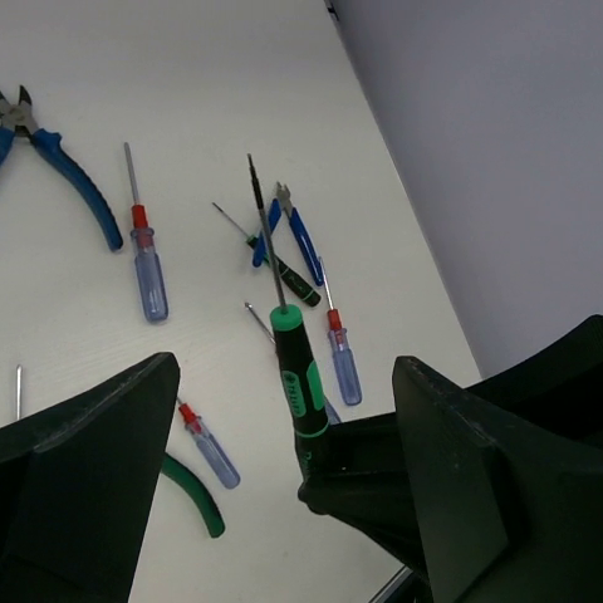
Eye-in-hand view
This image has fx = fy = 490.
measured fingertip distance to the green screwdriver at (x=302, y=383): 1.1 centimetres.
